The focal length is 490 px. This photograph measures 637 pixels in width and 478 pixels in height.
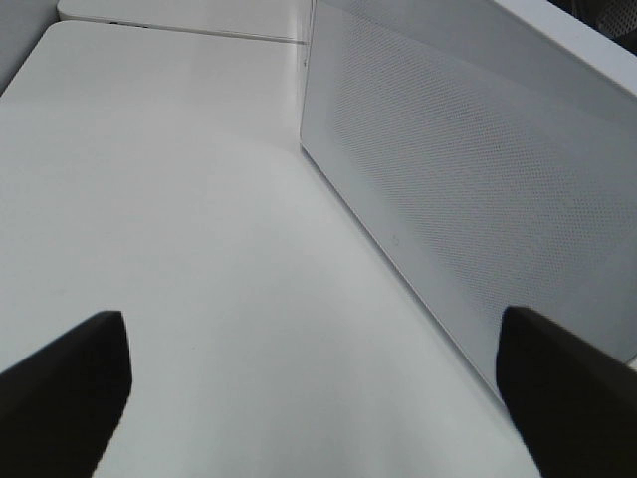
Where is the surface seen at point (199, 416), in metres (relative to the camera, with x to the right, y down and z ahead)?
(-0.083, 0.142, 0.352)

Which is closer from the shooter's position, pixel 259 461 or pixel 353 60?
pixel 259 461

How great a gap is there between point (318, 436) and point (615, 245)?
0.752ft

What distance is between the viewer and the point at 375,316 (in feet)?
1.369

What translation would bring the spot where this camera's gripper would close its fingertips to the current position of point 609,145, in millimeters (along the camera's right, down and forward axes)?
(138, -65, 112)

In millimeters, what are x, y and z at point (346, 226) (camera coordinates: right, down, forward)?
(29, 9, 478)

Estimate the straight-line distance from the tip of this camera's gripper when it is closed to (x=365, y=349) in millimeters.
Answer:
289

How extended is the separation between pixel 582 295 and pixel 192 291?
11.44 inches

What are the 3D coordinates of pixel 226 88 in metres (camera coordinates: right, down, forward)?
(-0.110, -0.158, 0.601)

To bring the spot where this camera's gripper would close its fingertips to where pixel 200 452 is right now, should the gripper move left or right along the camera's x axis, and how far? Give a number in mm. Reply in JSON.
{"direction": "left", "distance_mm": 79}

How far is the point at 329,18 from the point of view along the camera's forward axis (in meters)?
0.409

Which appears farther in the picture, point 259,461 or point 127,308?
point 127,308

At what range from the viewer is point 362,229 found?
47.7 centimetres

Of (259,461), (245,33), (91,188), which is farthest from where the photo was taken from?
(245,33)

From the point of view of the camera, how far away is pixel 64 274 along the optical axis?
41.6 cm

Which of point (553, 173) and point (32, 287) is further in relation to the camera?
point (32, 287)

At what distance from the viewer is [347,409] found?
36.5cm

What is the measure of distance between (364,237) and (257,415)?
0.627 ft

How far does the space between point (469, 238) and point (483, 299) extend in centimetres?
4.7

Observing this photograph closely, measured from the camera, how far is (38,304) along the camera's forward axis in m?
0.397

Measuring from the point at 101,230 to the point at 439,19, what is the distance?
1.101 ft

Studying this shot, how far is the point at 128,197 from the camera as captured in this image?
47.7 cm

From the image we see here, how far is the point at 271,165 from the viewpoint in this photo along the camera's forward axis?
523mm

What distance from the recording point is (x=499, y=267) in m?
0.327

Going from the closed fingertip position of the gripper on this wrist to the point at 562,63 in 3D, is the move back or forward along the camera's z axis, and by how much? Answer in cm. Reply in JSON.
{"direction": "forward", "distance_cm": 11.9}

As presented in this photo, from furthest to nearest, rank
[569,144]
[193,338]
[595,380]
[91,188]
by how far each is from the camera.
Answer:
[91,188]
[193,338]
[569,144]
[595,380]

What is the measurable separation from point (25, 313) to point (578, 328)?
0.394 metres
